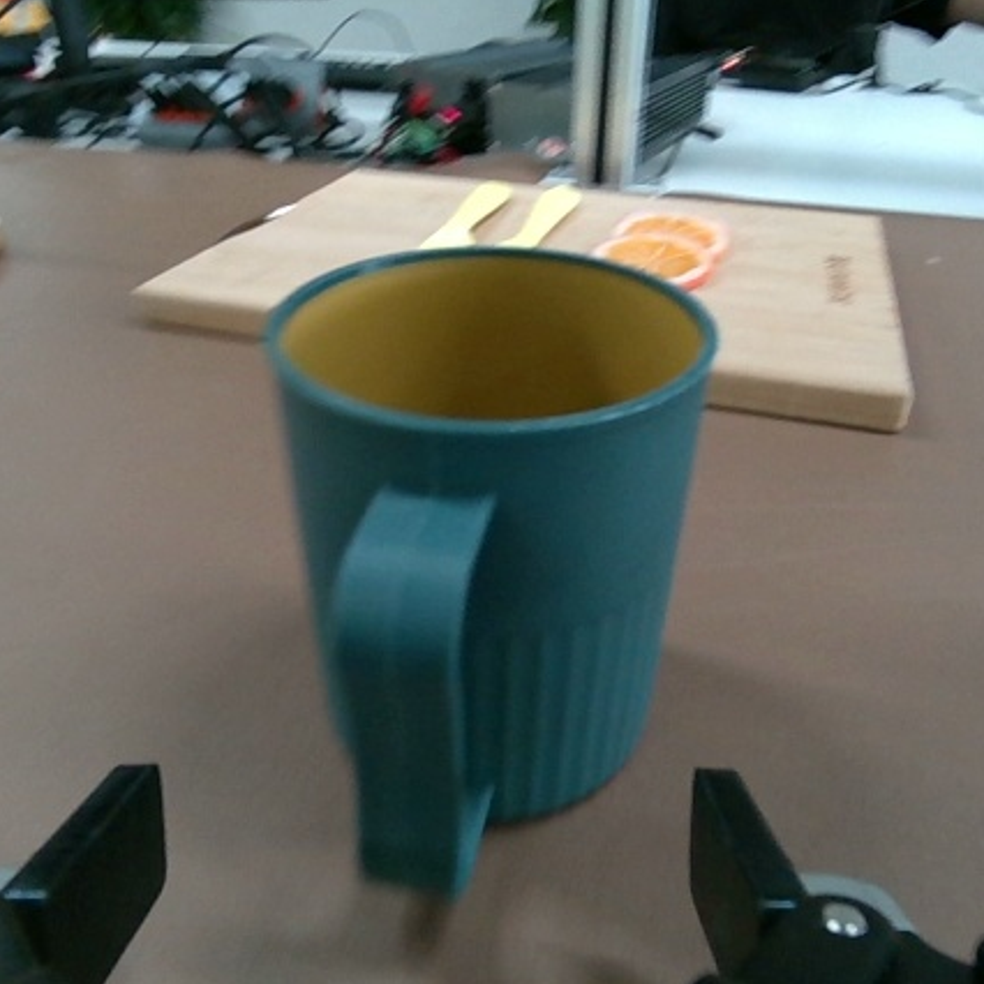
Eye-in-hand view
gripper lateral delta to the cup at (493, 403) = Right 0.5 inches.
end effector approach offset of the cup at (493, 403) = 2.0 inches.
